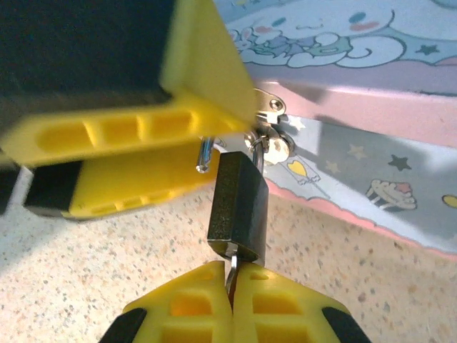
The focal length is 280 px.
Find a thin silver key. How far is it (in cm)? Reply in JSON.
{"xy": [233, 264], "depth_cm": 8.6}
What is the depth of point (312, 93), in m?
0.091
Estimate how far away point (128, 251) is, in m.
0.192
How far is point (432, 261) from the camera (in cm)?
12.2
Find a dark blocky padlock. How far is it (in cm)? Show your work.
Position in the image: (239, 207)
Edges: (235, 255), (244, 154)
Apparent size = √((244 − 235)² + (255 − 154)²) = 101 px
Actual size ≈ 3.2 cm
Depth = focal length × actual size / apparent size = 280 × 3.2 / 101 = 8.9 cm
